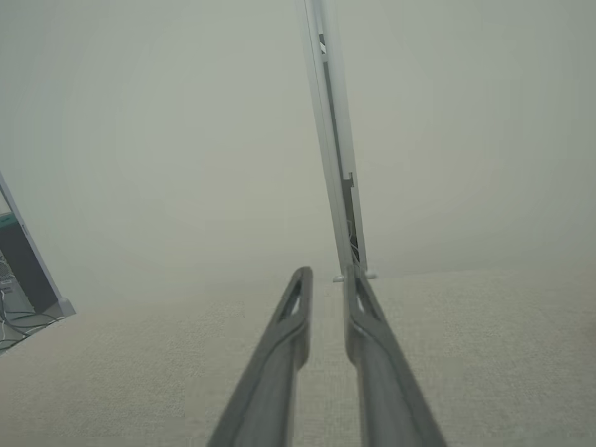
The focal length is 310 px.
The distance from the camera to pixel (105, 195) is 834 mm.
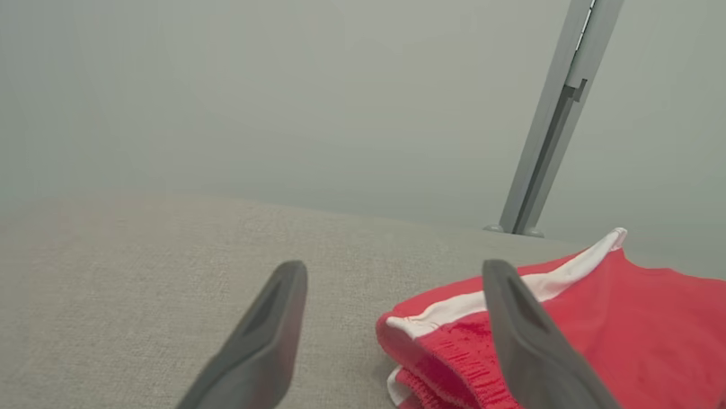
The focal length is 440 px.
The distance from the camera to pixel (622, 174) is 660 mm.
